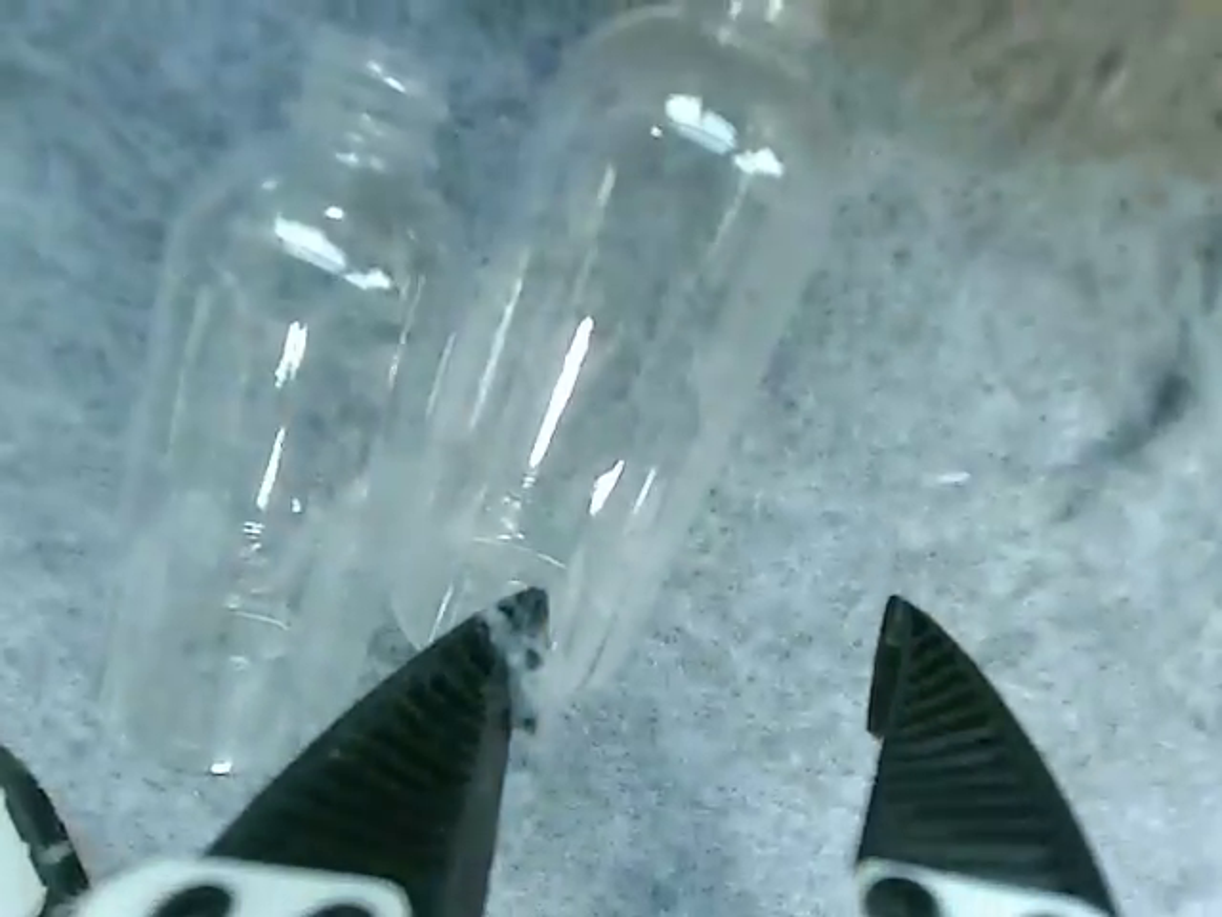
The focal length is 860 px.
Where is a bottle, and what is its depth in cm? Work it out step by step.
Position in the image: (298, 319)
Edges: (149, 377), (401, 428)
Span in the image = sqrt((401 - 149)^2 + (428 - 377)^2) = 257 px
True span ≈ 4.4 cm
Distance from the camera = focal length * true span / span in the image = 860 * 4.4 / 257 = 14.7 cm
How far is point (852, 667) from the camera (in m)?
0.170
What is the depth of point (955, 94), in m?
0.130
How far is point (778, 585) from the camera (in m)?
0.164
